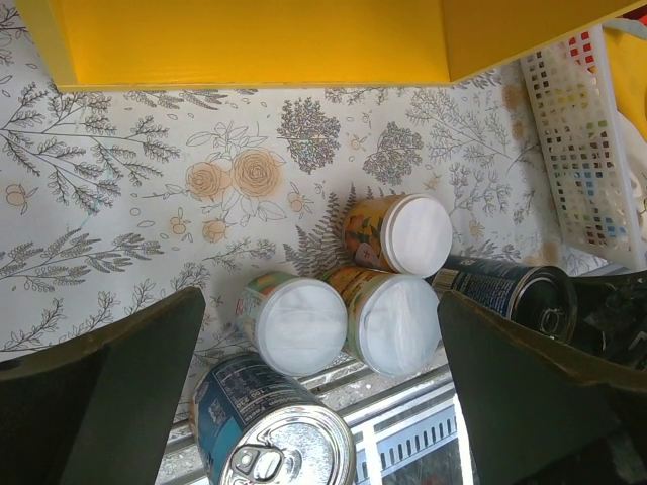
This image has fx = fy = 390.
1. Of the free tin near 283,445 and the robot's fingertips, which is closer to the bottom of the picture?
the free tin near 283,445
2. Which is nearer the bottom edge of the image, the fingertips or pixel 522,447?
pixel 522,447
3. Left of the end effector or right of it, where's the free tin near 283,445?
left
